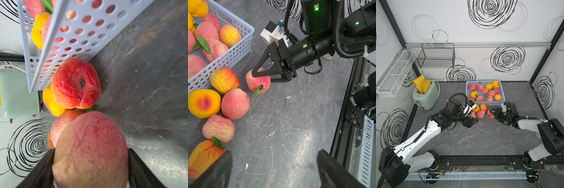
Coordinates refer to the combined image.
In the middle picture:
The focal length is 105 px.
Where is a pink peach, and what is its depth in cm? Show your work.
Pixel: (259, 82)
Edge pixels: (245, 77), (269, 87)
Size in pixels = √((269 - 245)² + (87 - 77)²) = 26 px
Actual size ≈ 6.7 cm
Distance from the camera = focal length · actual size / size in pixels = 105 · 6.7 / 26 = 27.1 cm
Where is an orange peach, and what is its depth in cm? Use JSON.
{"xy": [201, 158], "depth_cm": 20.2}
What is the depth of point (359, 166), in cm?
31.9
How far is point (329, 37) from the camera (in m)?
0.23
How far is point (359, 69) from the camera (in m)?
0.52
